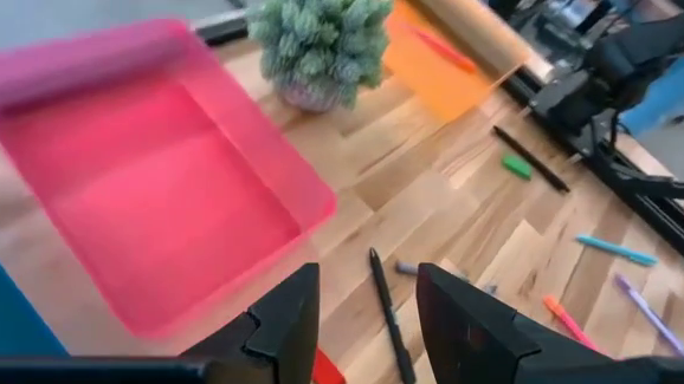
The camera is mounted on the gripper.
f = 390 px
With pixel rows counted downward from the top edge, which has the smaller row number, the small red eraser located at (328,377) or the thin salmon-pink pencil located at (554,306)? the thin salmon-pink pencil
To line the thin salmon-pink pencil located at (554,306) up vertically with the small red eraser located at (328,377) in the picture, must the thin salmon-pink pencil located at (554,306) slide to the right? no
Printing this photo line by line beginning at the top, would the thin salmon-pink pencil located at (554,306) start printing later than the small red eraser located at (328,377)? no
